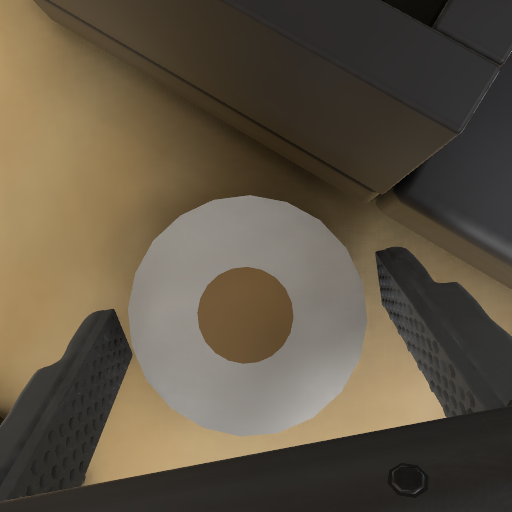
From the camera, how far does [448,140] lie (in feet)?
0.288

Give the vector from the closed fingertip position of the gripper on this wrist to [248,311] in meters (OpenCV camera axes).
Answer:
(0.000, -0.001, -0.023)

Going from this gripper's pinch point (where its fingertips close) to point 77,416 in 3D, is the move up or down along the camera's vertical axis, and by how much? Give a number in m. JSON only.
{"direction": "down", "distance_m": 0.024}

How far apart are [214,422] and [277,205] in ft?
0.216

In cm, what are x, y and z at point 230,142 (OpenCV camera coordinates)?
(-1.1, -4.8, 18.7)

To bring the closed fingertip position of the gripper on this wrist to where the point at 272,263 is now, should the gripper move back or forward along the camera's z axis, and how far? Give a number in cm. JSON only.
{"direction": "back", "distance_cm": 2.3}

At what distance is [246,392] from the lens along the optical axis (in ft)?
0.422

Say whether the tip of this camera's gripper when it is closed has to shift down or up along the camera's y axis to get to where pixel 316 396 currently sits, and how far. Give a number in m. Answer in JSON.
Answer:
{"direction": "down", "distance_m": 0.023}

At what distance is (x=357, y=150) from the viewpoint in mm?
123

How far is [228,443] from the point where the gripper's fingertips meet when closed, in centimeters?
6.9

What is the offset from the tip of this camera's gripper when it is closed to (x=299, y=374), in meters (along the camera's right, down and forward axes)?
(0.015, 0.017, -0.024)

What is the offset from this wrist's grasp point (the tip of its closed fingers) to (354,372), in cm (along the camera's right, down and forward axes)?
(4.3, 3.1, 2.9)

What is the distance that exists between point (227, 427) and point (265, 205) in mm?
65

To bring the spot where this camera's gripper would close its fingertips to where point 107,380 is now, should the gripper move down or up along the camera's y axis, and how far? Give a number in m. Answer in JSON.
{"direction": "down", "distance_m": 0.021}

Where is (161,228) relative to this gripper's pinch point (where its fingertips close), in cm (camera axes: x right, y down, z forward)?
(-3.7, -2.8, 3.6)

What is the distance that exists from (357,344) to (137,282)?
6.7 cm

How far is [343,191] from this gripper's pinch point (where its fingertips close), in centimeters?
6.3

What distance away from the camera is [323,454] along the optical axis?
0.060m

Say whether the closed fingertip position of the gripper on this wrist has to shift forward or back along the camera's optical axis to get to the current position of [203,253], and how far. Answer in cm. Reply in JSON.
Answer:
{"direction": "back", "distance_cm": 2.1}

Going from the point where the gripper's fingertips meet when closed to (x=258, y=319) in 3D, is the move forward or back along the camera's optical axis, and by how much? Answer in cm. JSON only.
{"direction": "back", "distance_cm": 2.3}
